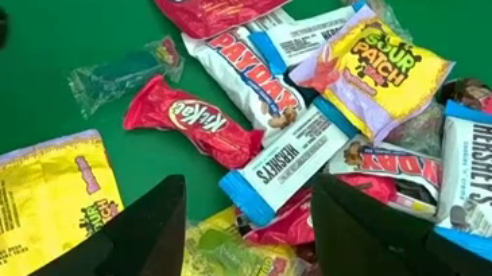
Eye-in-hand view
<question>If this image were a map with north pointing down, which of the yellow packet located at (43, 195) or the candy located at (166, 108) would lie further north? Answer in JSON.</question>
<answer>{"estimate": "the yellow packet"}</answer>
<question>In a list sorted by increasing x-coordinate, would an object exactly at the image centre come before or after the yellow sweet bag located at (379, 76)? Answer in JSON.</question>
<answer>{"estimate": "before"}</answer>
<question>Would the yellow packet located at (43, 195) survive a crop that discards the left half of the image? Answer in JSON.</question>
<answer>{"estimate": "no"}</answer>
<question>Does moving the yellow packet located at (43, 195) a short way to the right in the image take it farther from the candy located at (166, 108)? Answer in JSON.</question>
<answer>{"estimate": "no"}</answer>
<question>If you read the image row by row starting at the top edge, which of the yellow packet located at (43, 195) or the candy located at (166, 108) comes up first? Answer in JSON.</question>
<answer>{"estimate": "the candy"}</answer>
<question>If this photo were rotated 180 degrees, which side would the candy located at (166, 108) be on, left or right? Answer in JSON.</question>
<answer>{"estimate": "right"}</answer>
